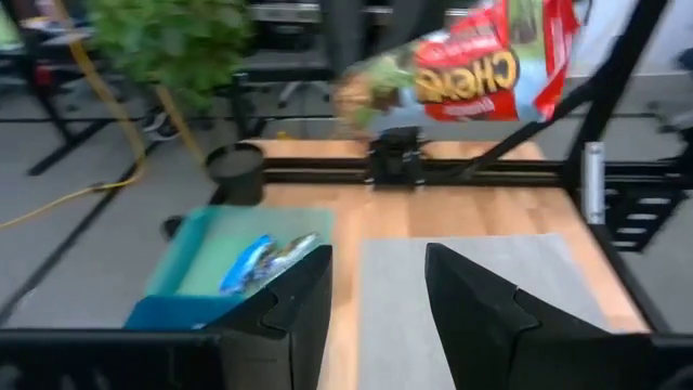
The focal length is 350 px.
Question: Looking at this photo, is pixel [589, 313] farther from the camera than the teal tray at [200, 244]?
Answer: No

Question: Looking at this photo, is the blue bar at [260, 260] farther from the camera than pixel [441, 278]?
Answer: Yes

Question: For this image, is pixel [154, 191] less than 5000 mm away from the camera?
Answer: Yes

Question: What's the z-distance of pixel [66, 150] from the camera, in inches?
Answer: About 104.0 in

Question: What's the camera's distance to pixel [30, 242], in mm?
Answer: About 1900 mm

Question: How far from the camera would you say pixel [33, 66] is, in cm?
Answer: About 236.9 cm

